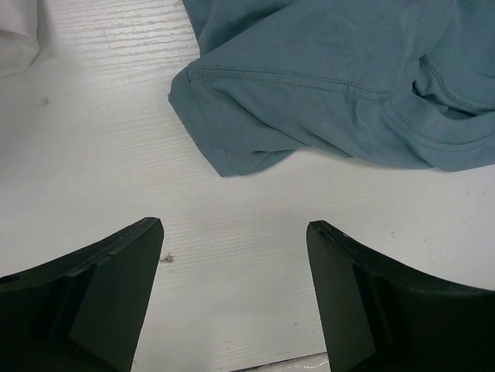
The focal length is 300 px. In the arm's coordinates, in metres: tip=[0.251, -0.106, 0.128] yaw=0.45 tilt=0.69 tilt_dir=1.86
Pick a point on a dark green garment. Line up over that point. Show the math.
Dark green garment: pixel (380, 81)
Where the gripper would land: (221, 182)
Error right in the picture ≈ 0.112 m
Error up in the picture ≈ 0.078 m
Picture right, in the arm's axes = (cos(yaw), sin(yaw)) = (cos(0.45), sin(0.45)) = (0.900, 0.435)
Picture up, in the arm's axes = (-sin(yaw), cos(yaw)) = (-0.435, 0.900)
Move = error right × picture right + error up × picture up = 0.112 × (0.900, 0.435) + 0.078 × (-0.435, 0.900) = (0.067, 0.119) m
Goal = tip + move = (0.251, -0.106) + (0.067, 0.119) = (0.318, 0.013) m
Length of the move = √(0.067² + 0.119²) = 0.137 m
Lined up before moving (within 0.02 m)? 0.137 ≥ 0.02, so no
